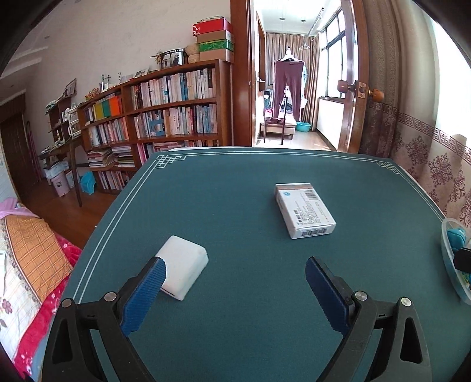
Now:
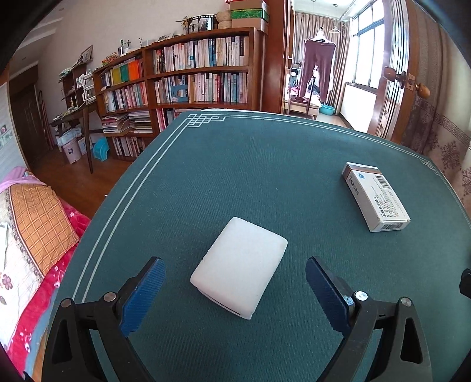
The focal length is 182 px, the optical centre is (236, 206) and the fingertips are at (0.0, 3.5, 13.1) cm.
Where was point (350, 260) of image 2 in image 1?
[267, 263]
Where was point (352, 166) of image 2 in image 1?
[280, 187]
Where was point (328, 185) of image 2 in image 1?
[261, 205]
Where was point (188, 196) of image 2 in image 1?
[153, 224]
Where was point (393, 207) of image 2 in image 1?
[315, 215]
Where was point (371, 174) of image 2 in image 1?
[299, 190]
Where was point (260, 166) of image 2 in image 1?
[210, 196]
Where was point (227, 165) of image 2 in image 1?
[185, 197]
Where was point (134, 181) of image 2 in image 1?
[116, 213]
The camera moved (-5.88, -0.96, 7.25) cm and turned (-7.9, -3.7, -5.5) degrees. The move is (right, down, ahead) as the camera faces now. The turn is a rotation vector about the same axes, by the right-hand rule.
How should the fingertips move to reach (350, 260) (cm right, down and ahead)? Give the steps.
In image 1: (267, 263)
Lens distortion: too large to triangulate
Estimated depth ≈ 13.7 cm
Right of the camera ≈ 10.4 cm
Down from the camera ≈ 4.9 cm
Offset = (right, down, depth) − fingertips = (10.4, 4.9, 13.7) − (0.0, 3.5, 13.1) = (10.4, 1.4, 0.6) cm
If I closed now, would that point be between the fingertips? no
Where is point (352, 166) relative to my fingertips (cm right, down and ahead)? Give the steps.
In image 1: (280, 187)
Lens distortion: too large to triangulate
Estimated depth ≈ 20.1 cm
Right of the camera ≈ 15.3 cm
Down from the camera ≈ -5.3 cm
Offset = (right, down, depth) − fingertips = (15.3, -5.3, 20.1) − (0.0, 3.5, 13.1) = (15.3, -8.8, 7.0) cm
If I closed now, would that point be between the fingertips? no
